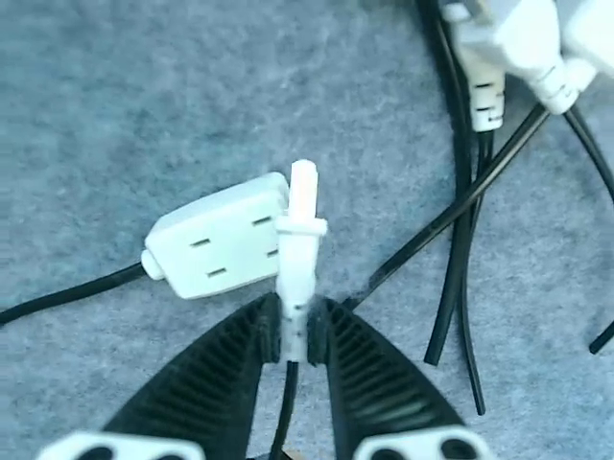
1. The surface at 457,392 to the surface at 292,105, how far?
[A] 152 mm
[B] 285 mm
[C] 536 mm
[A]
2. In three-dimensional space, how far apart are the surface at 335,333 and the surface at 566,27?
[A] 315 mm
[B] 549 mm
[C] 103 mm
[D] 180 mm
[C]
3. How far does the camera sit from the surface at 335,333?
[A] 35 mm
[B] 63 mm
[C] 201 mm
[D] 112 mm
[D]
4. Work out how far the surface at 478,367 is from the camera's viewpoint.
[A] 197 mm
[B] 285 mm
[A]
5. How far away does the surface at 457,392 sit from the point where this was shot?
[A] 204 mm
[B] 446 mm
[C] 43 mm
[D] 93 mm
[A]
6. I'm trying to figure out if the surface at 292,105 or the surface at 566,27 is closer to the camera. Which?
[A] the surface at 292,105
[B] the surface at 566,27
[B]
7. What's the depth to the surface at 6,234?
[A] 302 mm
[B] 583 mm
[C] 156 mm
[C]
